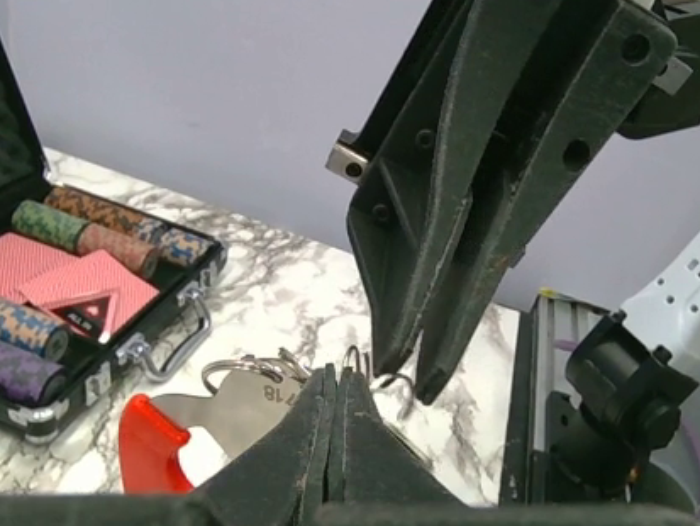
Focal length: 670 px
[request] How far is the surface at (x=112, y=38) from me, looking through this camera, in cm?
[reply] Approximately 83.2 cm
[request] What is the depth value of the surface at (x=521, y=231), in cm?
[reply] Approximately 18.2 cm
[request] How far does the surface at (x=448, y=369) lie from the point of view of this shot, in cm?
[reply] Approximately 17.4 cm
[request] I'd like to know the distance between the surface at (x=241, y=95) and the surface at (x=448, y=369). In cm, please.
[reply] Approximately 70.3 cm
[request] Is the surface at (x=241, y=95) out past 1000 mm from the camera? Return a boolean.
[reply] False
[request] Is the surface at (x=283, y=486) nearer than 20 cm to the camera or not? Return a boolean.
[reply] True
